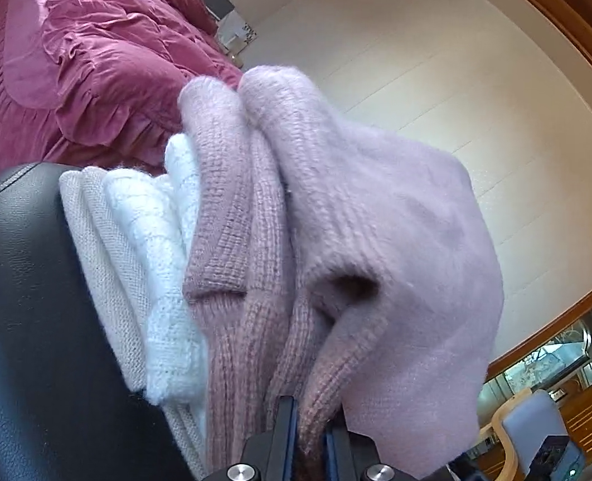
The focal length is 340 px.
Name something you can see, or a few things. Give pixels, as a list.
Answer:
- black padded leather chair [10, 315]

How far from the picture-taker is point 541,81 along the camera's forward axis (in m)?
2.08

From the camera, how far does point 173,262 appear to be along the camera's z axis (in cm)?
15.3

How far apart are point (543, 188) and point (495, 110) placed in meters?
0.70

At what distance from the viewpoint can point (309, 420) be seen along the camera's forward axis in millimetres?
90

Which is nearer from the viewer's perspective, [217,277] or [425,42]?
[217,277]

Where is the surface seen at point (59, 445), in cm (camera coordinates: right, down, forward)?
(-10.2, 7.8, 9.9)

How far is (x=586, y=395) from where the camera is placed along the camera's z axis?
6.176 feet

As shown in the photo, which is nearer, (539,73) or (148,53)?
(148,53)

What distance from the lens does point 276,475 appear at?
0.225 ft

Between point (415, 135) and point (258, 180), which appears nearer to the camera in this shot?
point (258, 180)

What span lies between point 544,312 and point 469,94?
5.883 ft

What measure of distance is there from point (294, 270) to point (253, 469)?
0.211 feet

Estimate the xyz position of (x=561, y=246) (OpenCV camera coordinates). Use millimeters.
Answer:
(2003, -78, 2050)

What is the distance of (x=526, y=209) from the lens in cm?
215.8

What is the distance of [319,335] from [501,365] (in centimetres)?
274.5

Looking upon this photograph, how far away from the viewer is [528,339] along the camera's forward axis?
6.909 feet

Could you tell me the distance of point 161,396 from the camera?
0.435 ft
